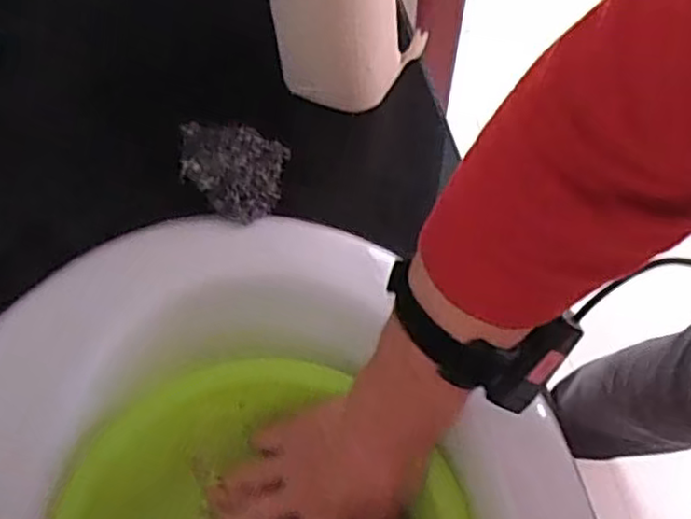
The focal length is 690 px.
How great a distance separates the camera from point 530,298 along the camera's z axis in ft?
1.119

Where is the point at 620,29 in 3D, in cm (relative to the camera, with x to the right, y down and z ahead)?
(10.1, -8.4, 25.4)

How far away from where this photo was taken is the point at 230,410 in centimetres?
51.8

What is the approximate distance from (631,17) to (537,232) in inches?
3.87

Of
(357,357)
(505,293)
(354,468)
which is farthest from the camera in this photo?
(357,357)

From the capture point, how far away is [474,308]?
35.3 cm

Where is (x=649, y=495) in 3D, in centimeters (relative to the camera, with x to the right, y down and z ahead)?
(48.8, 37.8, 111.1)

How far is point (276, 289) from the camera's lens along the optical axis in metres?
0.507

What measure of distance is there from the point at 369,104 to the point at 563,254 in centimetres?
28.2

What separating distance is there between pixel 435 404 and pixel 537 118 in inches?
7.06

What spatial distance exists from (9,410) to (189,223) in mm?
180

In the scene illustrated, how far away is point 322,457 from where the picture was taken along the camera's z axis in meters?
0.495

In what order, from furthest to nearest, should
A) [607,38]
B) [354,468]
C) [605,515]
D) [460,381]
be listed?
[605,515] > [354,468] > [460,381] > [607,38]

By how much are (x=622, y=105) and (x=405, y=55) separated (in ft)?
1.129

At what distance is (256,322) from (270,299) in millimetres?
21

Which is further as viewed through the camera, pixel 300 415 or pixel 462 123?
pixel 462 123

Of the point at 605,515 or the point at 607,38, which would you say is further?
the point at 605,515

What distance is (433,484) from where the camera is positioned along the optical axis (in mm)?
473

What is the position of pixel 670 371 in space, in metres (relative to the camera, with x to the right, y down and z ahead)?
(0.336, 0.116, 0.716)

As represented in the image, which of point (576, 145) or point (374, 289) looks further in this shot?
point (374, 289)

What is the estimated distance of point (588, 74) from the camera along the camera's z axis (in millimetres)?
264

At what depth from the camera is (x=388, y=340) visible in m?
0.402

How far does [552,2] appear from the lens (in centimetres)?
177.2
